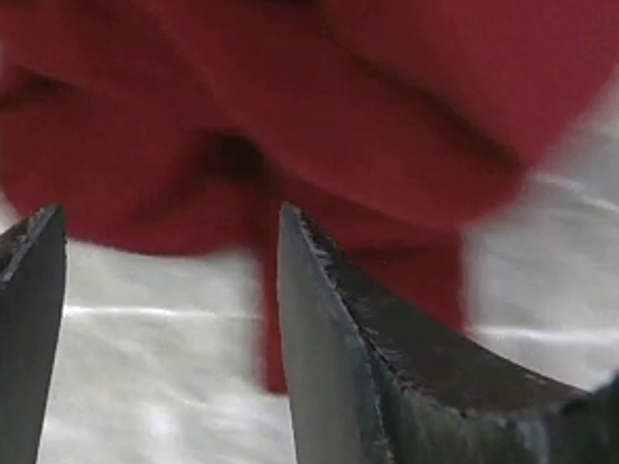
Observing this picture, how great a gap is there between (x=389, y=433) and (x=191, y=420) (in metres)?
0.299

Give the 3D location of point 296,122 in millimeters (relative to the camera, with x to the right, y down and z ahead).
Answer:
(-4, -30, 228)

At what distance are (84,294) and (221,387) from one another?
0.072m

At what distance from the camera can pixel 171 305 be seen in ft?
1.158

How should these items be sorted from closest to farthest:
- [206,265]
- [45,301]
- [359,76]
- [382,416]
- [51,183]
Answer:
1. [382,416]
2. [45,301]
3. [359,76]
4. [51,183]
5. [206,265]

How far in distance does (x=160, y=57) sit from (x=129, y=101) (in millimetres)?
31

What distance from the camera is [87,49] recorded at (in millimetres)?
265

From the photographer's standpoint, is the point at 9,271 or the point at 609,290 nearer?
the point at 9,271

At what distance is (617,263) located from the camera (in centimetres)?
32.4

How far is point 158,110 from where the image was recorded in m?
0.275

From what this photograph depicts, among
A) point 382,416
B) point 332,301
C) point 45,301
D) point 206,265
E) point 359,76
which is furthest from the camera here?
point 206,265

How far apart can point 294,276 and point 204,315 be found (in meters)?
0.233

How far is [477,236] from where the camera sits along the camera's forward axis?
331 millimetres

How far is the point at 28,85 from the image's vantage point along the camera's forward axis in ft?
1.028

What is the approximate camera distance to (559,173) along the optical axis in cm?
32.5

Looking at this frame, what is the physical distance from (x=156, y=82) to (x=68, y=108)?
64 mm

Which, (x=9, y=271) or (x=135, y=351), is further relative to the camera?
(x=135, y=351)

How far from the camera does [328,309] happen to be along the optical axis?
0.099 metres

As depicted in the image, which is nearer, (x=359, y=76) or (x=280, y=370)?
(x=359, y=76)

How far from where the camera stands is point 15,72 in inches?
12.15

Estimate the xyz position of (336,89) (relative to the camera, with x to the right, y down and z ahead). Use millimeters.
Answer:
(7, -39, 225)

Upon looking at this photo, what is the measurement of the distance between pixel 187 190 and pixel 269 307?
6.3cm

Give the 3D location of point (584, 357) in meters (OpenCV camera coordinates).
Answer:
(0.100, 0.045, 0.327)
